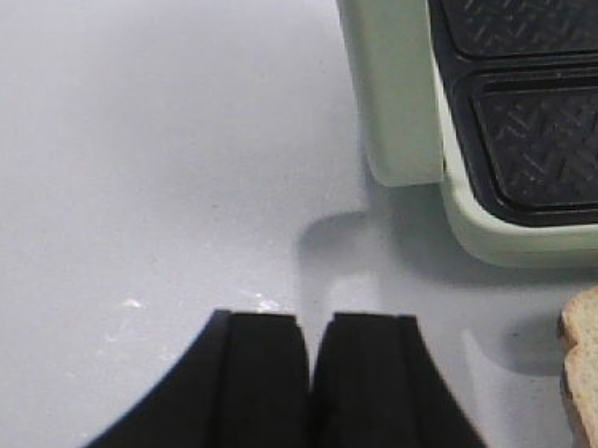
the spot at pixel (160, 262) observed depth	444mm
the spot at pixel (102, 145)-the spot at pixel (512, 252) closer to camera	the spot at pixel (512, 252)
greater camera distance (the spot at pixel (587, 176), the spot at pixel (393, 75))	the spot at pixel (587, 176)
